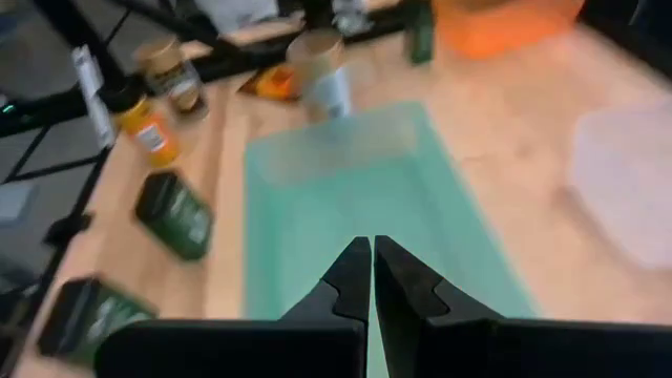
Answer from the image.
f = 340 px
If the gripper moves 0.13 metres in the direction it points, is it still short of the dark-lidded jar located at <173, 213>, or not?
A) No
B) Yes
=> B)
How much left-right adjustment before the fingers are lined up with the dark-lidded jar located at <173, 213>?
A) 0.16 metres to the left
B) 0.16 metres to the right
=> A)
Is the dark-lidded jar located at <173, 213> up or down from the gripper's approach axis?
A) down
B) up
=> A)
